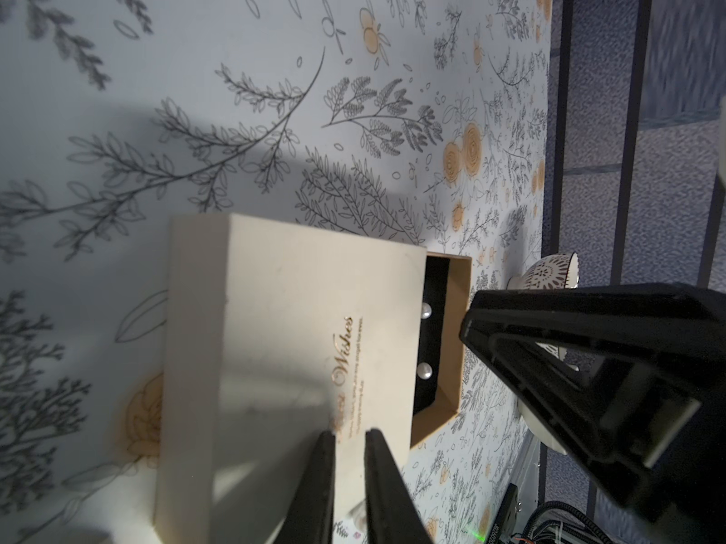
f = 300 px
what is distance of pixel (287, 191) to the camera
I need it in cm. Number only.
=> 11.8
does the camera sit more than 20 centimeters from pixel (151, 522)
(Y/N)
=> N.
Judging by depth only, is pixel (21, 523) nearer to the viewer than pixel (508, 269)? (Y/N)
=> Y.
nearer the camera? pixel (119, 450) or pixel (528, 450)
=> pixel (119, 450)
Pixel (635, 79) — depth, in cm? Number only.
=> 44.5
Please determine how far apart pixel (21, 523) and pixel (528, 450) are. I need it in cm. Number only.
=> 67.0
